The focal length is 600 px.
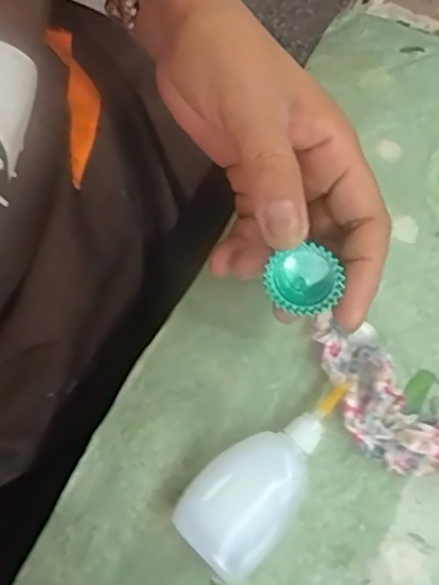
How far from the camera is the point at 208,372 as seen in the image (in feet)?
1.035

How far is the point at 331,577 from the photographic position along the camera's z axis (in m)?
0.284

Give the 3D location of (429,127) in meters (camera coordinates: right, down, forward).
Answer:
(0.125, -0.099, 0.349)

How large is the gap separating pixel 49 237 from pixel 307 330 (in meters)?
0.154

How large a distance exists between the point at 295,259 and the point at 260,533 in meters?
0.121

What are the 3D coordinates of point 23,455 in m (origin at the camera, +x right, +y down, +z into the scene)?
(-0.114, 0.094, 0.355)

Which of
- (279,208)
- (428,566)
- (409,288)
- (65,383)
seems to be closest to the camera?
(279,208)

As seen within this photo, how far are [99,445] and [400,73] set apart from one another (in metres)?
0.274

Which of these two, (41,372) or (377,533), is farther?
(41,372)

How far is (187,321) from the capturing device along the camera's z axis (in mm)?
321

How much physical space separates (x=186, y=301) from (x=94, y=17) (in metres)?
0.235

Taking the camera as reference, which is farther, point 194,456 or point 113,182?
point 113,182

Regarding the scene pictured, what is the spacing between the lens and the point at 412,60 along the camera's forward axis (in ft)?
1.165

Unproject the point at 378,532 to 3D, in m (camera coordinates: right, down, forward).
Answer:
(0.076, 0.114, 0.290)

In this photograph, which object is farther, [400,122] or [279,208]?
[400,122]

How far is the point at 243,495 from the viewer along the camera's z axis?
27.3cm

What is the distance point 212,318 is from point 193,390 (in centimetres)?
3.9

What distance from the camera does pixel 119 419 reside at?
0.310 m

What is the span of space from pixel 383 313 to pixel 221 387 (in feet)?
0.309

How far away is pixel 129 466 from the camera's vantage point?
301 millimetres

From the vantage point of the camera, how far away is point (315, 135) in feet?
0.820

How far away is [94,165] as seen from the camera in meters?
0.377

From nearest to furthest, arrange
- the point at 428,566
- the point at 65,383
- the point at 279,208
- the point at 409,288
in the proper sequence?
the point at 279,208
the point at 428,566
the point at 409,288
the point at 65,383
